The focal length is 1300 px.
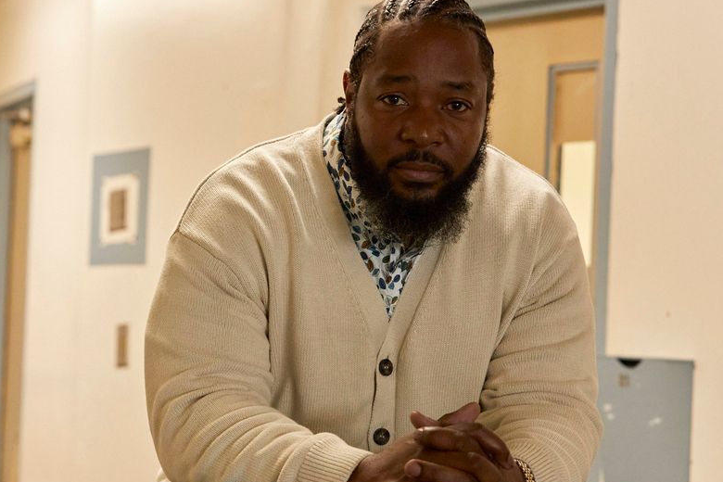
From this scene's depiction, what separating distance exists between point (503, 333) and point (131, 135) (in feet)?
10.0

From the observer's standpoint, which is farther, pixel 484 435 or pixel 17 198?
pixel 17 198

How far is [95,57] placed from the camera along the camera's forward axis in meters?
4.64

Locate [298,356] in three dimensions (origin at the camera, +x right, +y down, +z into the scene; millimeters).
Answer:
(-73, 135, 1517)

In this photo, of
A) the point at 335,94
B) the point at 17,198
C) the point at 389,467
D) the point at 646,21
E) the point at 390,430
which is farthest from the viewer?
the point at 17,198

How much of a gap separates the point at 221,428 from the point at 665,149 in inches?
66.1

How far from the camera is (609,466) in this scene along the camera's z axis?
9.30 ft

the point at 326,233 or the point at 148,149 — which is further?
the point at 148,149

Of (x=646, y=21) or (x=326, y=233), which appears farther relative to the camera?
(x=646, y=21)

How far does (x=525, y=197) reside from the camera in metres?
1.62

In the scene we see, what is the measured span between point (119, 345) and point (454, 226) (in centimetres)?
298

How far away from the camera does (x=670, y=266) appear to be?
108 inches

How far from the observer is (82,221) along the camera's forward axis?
470 centimetres

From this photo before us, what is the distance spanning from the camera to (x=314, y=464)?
4.26 feet

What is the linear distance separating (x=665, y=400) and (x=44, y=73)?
321cm

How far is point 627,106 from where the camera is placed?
285cm

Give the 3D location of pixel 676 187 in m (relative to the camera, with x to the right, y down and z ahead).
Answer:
(0.66, -0.11, 2.75)

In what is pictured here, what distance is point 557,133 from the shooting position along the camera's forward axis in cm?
315

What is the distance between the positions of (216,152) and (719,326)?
1.85 meters

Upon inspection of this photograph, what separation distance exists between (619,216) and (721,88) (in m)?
0.36

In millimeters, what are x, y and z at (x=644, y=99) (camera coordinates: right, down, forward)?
(608, -304, 2819)

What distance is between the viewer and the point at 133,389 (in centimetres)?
426

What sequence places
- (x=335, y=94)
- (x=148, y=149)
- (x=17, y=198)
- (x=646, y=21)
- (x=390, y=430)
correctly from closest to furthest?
(x=390, y=430) < (x=646, y=21) < (x=335, y=94) < (x=148, y=149) < (x=17, y=198)
